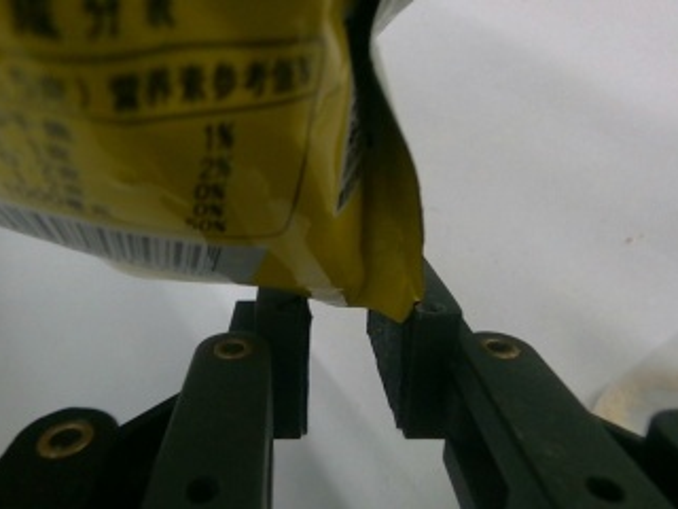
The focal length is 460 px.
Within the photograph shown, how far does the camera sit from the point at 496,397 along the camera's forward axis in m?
0.064

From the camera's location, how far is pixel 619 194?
0.191 m

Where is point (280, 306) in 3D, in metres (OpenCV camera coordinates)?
(-0.010, 0.009, 0.077)

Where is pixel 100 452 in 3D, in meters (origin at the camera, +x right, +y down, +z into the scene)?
(-0.029, 0.024, 0.053)

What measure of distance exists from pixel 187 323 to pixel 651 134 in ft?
0.707

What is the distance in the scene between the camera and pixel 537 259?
0.547 feet

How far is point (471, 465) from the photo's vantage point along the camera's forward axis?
7.2cm

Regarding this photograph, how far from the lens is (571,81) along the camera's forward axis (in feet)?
0.799

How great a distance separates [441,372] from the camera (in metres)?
0.077

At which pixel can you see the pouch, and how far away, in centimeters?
(151, 136), 4.2 centimeters

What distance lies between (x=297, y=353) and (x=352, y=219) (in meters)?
0.029

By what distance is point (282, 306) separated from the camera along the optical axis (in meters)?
0.077

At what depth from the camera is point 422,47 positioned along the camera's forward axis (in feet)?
0.854

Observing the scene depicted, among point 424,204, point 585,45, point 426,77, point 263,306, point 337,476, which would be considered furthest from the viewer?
point 585,45

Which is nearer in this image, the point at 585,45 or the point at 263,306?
the point at 263,306

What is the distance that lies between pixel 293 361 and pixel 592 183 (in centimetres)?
16.6

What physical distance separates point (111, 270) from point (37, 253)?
0.030 meters

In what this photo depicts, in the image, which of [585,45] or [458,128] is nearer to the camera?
[458,128]
